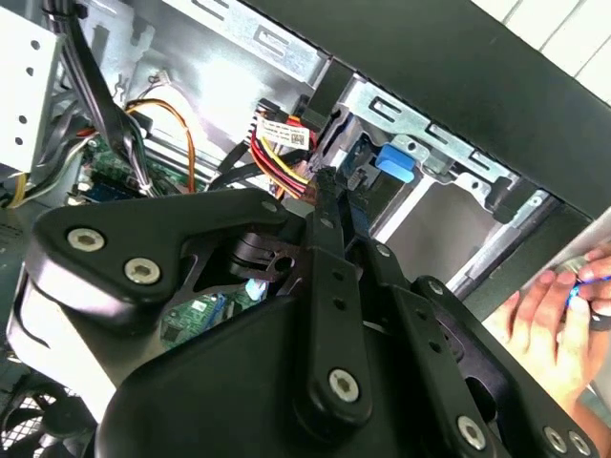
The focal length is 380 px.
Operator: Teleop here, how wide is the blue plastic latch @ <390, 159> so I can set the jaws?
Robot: 1.5cm wide.
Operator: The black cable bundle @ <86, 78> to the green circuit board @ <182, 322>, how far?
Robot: roughly 29.1cm
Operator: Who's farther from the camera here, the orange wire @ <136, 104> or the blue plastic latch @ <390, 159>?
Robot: It would be the orange wire.
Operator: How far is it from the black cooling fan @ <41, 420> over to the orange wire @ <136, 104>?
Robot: ~27.9cm
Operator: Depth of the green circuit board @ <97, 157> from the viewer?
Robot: Looks like 30.8cm.
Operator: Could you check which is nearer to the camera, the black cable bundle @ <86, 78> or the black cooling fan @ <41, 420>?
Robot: The black cable bundle is the nearer one.
